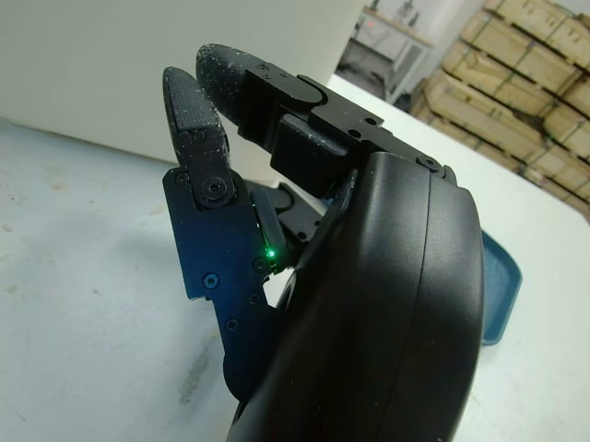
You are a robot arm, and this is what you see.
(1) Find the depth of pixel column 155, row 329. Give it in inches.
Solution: 5.4 in
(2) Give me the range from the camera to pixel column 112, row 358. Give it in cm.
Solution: 12.2 cm
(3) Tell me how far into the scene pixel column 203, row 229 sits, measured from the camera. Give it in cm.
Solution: 7.5 cm
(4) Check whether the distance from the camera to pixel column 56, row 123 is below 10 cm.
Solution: no
